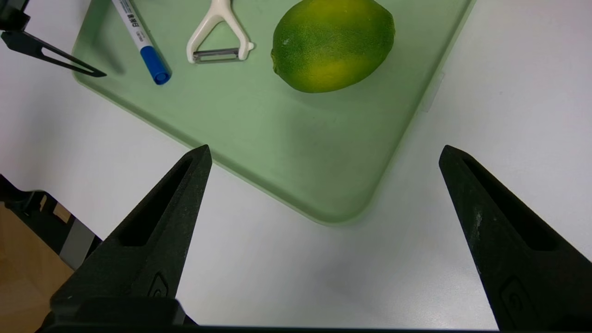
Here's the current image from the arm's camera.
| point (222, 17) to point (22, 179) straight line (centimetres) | 34.3 |
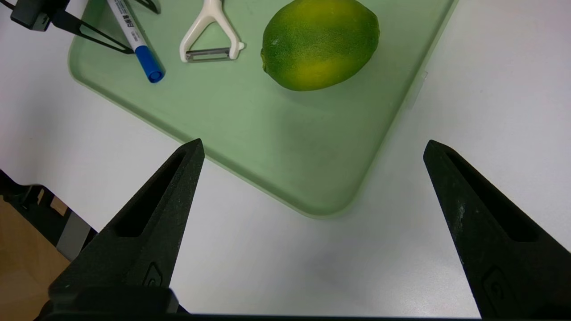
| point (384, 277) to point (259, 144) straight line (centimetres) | 14.9 |
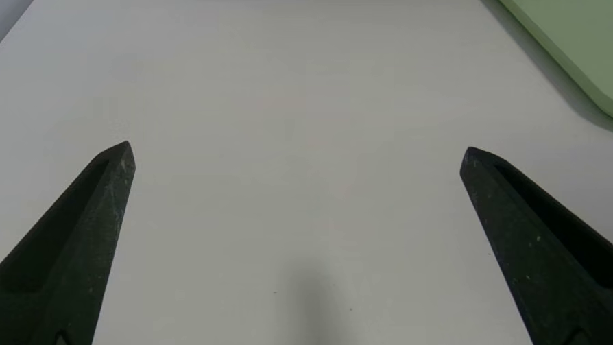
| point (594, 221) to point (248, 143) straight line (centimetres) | 18.1 |
